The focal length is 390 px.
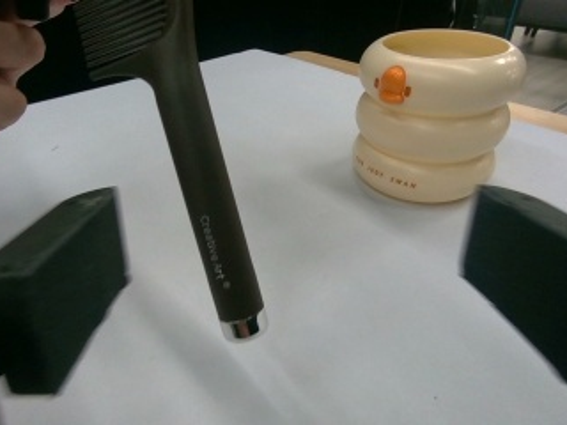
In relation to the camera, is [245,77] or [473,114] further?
[245,77]

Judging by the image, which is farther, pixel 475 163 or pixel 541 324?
pixel 475 163

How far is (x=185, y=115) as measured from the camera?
12.4 cm

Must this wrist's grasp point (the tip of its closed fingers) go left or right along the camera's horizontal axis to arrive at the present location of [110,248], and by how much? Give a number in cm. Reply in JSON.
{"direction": "left", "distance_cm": 4.1}

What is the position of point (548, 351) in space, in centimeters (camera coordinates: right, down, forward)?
(5.1, 2.7, 7.7)

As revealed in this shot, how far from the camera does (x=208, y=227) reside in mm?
132

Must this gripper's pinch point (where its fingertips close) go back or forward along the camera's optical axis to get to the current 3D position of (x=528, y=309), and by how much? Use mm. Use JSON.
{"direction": "back", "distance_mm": 33}

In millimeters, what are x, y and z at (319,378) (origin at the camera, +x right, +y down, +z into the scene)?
(16, 75, 176)

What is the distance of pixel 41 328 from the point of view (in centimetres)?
6.0

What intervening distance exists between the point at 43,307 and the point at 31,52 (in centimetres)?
16.6

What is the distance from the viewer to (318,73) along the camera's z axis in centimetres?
52.8

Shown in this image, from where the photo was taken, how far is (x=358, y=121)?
0.28 meters

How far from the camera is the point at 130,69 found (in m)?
0.13

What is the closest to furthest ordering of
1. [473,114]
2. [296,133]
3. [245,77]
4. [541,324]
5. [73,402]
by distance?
[541,324] < [73,402] < [473,114] < [296,133] < [245,77]

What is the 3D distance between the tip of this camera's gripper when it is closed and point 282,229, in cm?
14.9

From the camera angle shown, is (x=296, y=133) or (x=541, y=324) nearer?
(x=541, y=324)

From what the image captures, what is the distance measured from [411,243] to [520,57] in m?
0.13

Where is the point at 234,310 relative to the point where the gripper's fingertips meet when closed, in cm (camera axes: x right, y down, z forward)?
(-2.2, 2.9, 2.6)

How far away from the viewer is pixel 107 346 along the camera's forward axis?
190 millimetres

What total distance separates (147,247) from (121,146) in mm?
161

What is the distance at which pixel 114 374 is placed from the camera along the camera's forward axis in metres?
0.18

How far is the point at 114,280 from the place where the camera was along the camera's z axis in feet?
0.27

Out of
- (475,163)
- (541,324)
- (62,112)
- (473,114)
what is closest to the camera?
(541,324)

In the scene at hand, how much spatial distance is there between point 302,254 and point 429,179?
0.10 m

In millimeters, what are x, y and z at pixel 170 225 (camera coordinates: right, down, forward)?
(-79, 9, 266)

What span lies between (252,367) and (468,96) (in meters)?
0.19

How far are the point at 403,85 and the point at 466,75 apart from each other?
3.4cm
